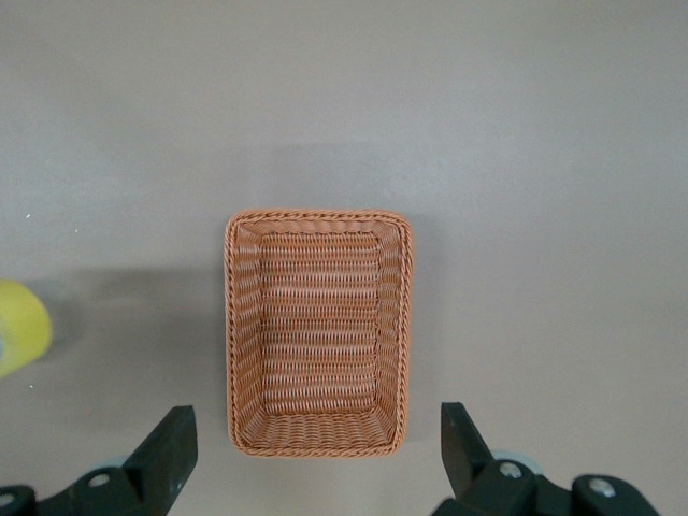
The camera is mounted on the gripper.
please estimate depth for the surface at (565, 447) 63.6cm.
Kindly provide the distance between the surface at (376, 377) and the surface at (177, 94). 49.2cm.
How far does the camera sit from the surface at (360, 224)? 57.1cm.
I'd like the distance from the camera to the surface at (104, 389). 61.8cm.
